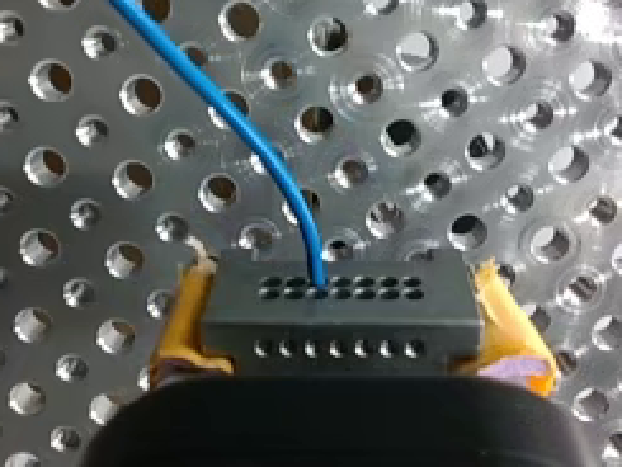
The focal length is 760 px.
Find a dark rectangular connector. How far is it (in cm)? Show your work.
Location: (392, 321)
Opposite edges: (206, 312), (476, 312)
Size in pixels = 476 - 206 = 270 px
Physical size ≈ 3.9 cm
Depth = focal length · physical size / size in pixels = 760 · 3.9 / 270 = 11.0 cm
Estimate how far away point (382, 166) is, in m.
0.179
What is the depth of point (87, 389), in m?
0.192
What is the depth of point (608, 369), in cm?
19.4
